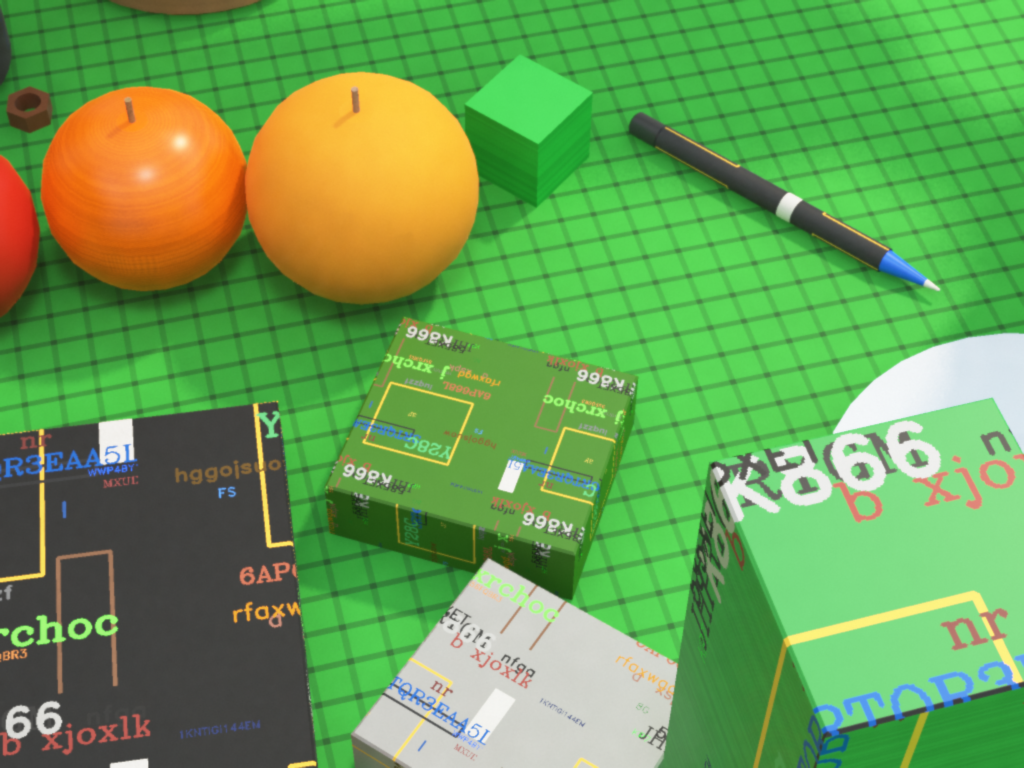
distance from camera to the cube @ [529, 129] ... 71.4 centimetres
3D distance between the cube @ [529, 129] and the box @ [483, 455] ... 14.7 centimetres
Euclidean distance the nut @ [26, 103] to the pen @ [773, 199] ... 30.1 centimetres
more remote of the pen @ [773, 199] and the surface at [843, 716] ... the pen @ [773, 199]
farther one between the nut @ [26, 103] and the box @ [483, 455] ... the nut
